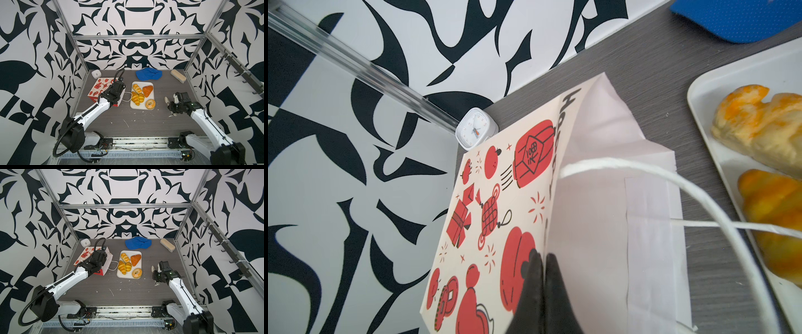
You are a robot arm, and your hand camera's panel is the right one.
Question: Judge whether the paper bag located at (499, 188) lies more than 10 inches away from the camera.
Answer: Nope.

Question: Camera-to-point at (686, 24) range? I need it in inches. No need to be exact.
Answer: About 12 inches.

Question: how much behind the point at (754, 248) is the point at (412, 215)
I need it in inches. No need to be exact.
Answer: About 10 inches.

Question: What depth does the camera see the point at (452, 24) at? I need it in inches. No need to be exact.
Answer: About 15 inches.

